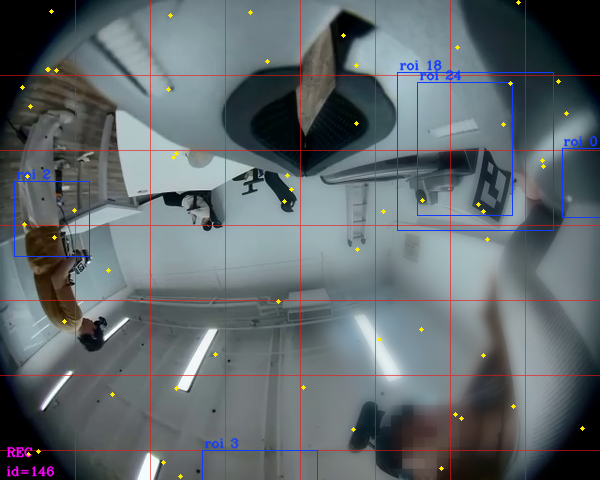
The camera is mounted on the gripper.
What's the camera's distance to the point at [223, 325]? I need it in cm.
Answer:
267
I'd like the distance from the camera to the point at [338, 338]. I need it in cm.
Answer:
229
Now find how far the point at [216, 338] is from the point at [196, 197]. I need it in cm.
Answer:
302
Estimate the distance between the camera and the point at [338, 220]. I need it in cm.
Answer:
282
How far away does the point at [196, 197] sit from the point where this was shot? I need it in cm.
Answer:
204
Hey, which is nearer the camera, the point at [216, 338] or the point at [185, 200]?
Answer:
point at [185, 200]
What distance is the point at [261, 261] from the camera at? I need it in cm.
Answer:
294
